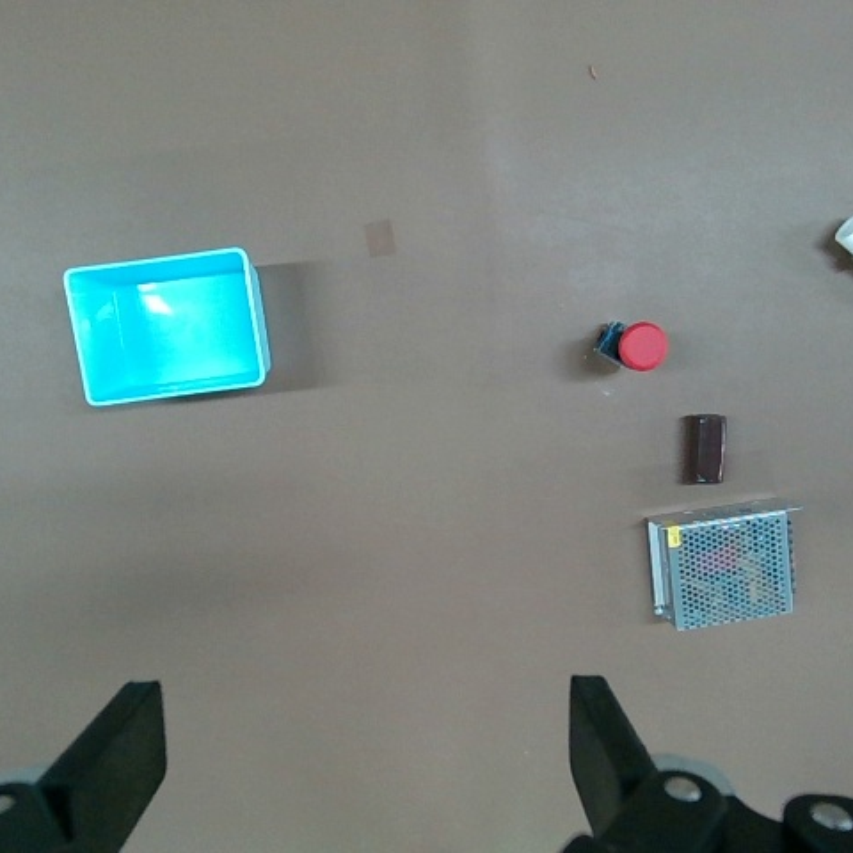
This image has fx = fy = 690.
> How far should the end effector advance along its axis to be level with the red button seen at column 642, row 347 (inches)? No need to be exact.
15
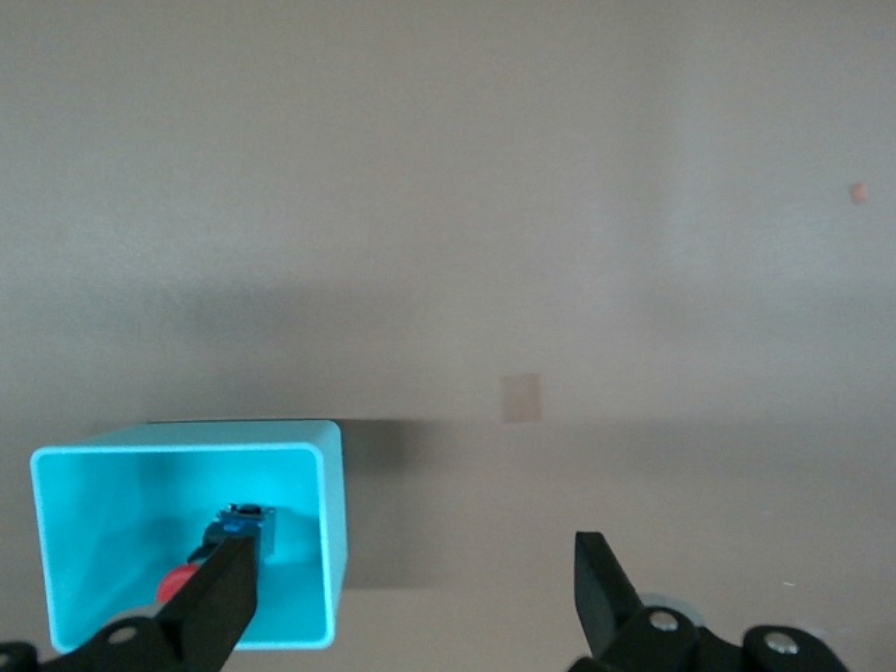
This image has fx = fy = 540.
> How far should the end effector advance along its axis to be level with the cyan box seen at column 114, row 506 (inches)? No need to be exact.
5
